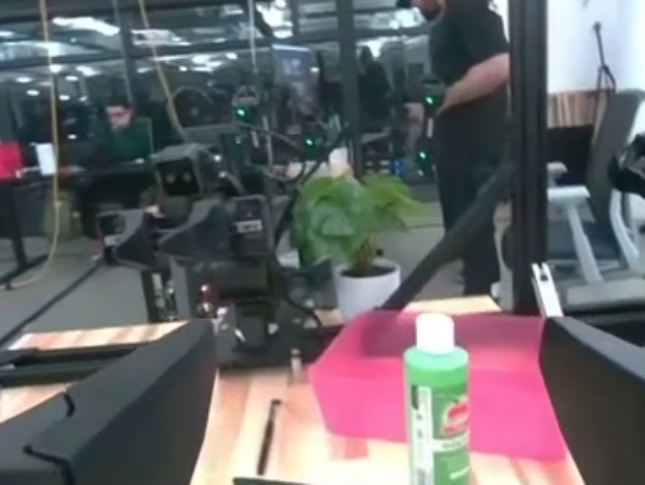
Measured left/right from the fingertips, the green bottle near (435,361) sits 6.4 centimeters to the right.
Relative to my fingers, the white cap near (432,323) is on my right.
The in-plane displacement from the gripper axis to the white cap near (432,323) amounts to 6.2 centimeters to the right and 14.9 centimeters down.
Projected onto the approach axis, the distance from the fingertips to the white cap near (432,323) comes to 29.7 centimeters.
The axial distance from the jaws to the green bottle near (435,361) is 28.2 centimeters.
